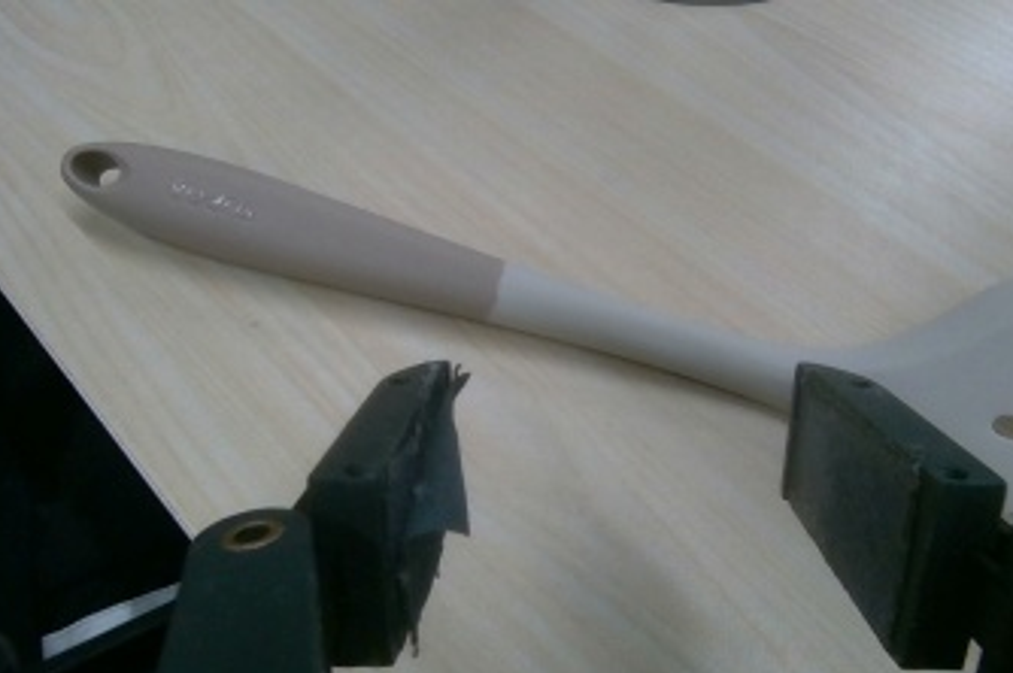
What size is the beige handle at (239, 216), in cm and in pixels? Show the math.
True size ≈ 11.4 cm
Edge pixels: (65, 164), (495, 293)
Apparent size = √((495 - 65)² + (293 - 164)²) = 449 px
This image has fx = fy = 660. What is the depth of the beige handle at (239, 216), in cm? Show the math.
Distance from the camera = focal length · true size / apparent size = 660 · 11.4 / 449 = 16.8 cm
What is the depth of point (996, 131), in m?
0.229
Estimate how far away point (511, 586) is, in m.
0.137
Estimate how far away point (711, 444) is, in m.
0.157
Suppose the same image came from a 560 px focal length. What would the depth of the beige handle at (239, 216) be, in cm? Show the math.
Distance from the camera = focal length · true size / apparent size = 560 · 11.4 / 449 = 14.2 cm
